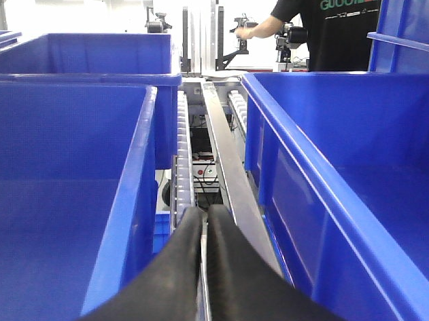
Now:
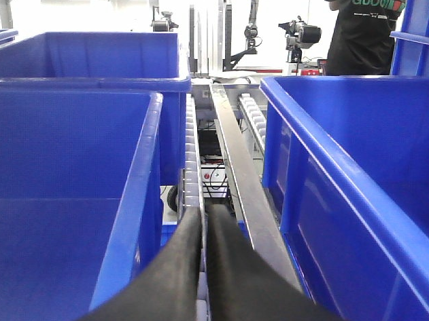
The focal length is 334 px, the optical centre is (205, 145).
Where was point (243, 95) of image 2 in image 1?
[232, 92]
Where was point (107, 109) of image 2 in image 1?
[108, 100]
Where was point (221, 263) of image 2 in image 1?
on the gripper
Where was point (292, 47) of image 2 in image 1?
[281, 47]
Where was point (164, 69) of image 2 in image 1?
[158, 66]
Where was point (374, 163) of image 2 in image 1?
[343, 149]
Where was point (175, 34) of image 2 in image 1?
[169, 36]
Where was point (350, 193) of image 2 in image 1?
[297, 156]
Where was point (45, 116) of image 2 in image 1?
[54, 106]
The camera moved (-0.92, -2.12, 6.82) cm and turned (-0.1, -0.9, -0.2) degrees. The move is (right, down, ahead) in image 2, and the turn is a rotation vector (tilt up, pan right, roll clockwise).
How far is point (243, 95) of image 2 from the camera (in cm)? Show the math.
Match in image 1: (232, 92)
Lens distortion: small
With the camera's turn undone = (232, 92) rotated by (0.1, 0.9, 0.2) degrees = (237, 91)
Disparity in x = 237 − 243 = -6 px, too small to triangulate
Depth ≈ 99.1 cm
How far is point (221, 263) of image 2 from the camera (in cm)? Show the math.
Match in image 1: it moves with the camera, so can't triangulate
Depth ≈ 8.1 cm
